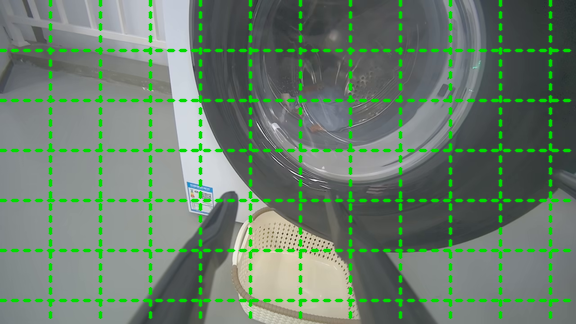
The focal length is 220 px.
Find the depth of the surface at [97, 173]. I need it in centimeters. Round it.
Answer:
67 centimetres
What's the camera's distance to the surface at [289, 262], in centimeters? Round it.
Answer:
56 centimetres
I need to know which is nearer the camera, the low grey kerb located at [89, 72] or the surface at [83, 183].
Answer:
the surface at [83, 183]
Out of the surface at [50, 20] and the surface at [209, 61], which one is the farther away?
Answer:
the surface at [50, 20]
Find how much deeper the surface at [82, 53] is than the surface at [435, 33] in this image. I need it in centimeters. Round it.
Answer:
83 centimetres
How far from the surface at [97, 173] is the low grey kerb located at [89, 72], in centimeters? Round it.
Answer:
76 centimetres
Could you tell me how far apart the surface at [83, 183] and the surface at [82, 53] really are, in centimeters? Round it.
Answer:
100 centimetres
